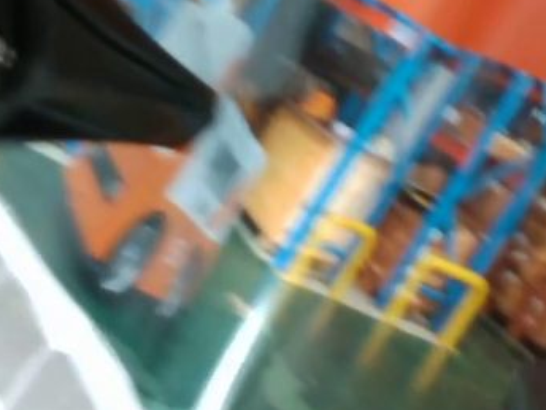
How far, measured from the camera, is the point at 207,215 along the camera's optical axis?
0.991 ft

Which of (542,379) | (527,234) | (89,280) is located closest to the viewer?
(542,379)

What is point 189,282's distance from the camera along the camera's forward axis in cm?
30.2

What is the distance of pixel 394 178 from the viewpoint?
26.3 centimetres

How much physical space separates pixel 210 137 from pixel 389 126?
6.5 centimetres

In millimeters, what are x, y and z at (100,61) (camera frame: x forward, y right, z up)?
(266, -47, 40)

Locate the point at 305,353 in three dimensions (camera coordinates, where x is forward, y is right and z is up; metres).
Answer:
(0.265, 0.009, -0.041)

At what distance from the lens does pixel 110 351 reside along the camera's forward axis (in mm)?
321

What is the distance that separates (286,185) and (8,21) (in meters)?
0.09

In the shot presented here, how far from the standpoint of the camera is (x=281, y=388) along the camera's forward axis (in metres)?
0.27

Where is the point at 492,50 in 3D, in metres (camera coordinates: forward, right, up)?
(0.257, 0.059, 0.042)

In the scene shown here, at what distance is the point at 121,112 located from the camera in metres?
0.28

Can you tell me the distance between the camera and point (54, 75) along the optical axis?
255 millimetres

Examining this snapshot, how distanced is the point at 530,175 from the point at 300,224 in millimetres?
69

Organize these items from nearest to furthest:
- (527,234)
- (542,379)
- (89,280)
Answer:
(542,379), (527,234), (89,280)

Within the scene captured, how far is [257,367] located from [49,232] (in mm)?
128

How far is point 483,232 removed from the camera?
0.24 meters

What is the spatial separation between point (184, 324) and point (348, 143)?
0.255 feet

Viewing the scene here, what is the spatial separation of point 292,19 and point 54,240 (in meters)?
0.13

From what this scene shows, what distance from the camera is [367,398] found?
24.7 centimetres

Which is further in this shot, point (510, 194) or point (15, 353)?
point (15, 353)

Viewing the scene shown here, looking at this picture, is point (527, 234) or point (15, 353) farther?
point (15, 353)

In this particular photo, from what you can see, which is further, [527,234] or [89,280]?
[89,280]
